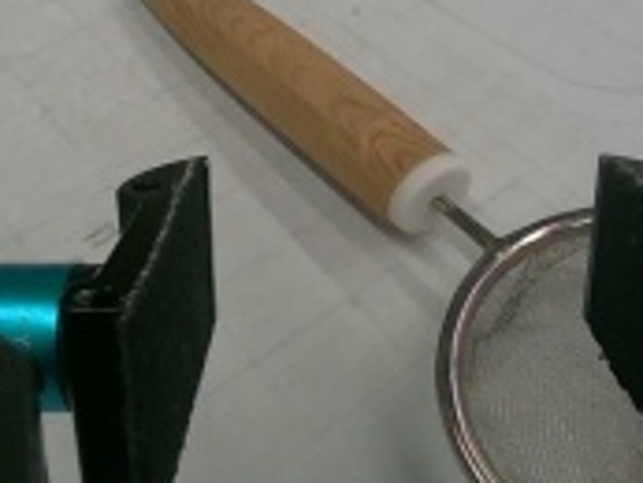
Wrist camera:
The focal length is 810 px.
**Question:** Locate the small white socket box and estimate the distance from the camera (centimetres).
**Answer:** There isn't a small white socket box in this view.

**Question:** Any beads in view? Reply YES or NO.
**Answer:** NO.

